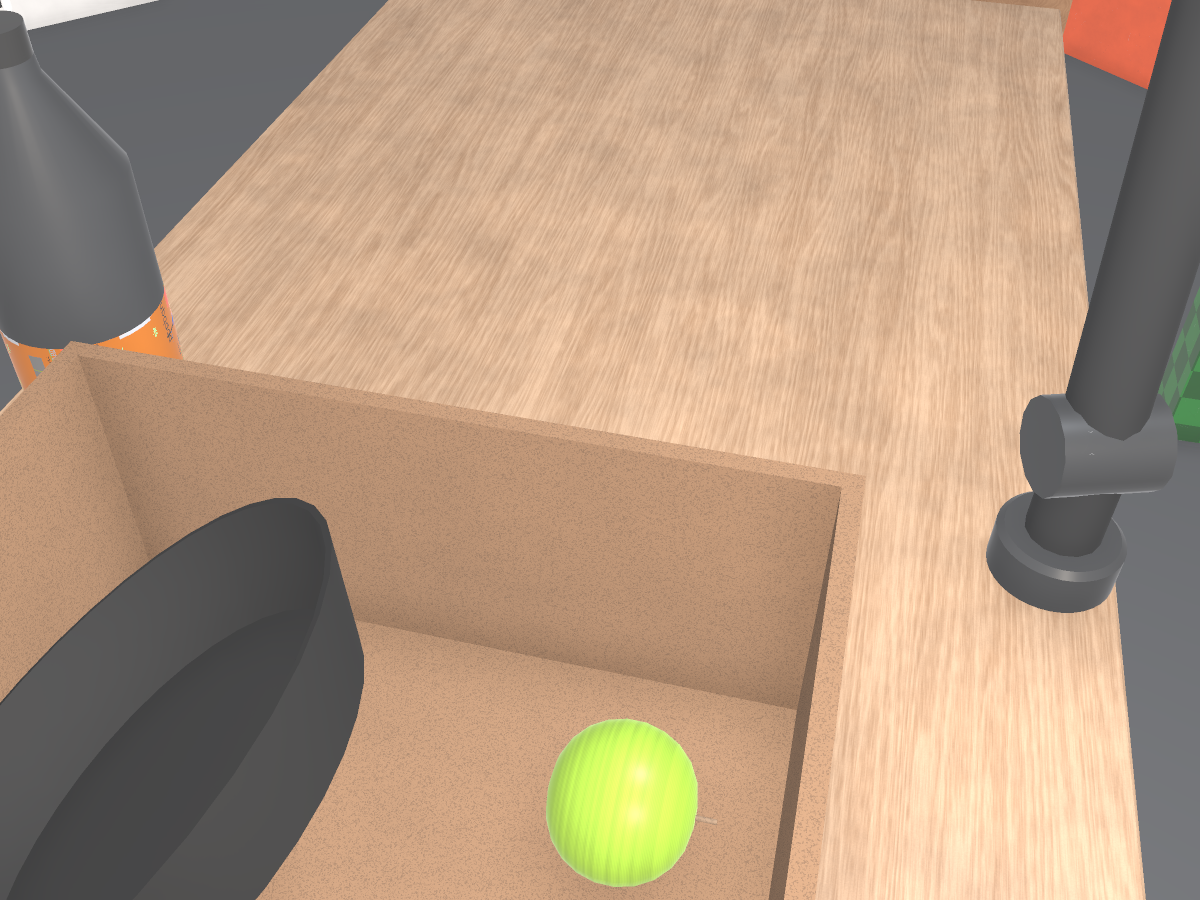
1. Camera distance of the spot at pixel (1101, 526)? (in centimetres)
68.6
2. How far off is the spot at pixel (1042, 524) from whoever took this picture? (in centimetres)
69.7
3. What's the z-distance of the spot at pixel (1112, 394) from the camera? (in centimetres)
62.7
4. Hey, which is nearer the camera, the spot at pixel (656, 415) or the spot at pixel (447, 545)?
spot at pixel (447, 545)
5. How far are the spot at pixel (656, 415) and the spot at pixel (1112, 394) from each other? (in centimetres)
31.1
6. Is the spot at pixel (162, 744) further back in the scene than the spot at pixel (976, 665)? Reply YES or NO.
NO
